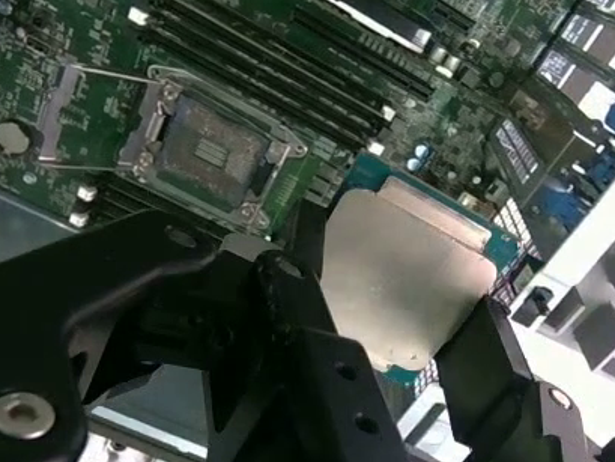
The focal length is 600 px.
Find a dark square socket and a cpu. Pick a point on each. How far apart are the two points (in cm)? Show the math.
Dark square socket: pixel (209, 146), depth ≈ 36.8 cm
Cpu: pixel (405, 271), depth ≈ 14.2 cm
Difference in the image plane ≈ 13.6 cm
Depth difference = 36.8 - 14.2 = 22.6 cm
Total distance = √(difference in the image plane² + depth difference²) = √(13.6² + 22.6²) = 26.4 cm
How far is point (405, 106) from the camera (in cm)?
35.2
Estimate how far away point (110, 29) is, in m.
0.34
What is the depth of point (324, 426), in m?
0.07
